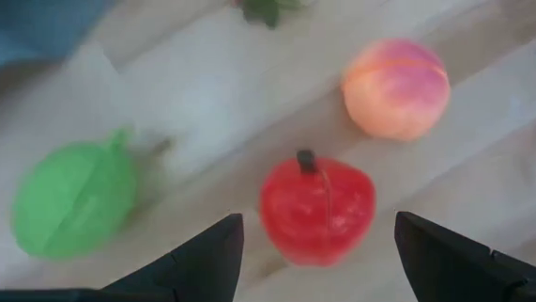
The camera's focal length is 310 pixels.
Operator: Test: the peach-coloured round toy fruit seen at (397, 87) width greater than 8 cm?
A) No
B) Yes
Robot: A) No
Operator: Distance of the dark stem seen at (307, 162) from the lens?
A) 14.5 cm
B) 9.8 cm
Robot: A) 14.5 cm
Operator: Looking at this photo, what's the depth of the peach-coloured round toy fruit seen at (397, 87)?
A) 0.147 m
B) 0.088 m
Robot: A) 0.147 m
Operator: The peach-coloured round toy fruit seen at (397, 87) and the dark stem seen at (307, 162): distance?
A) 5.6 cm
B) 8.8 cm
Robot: A) 5.6 cm
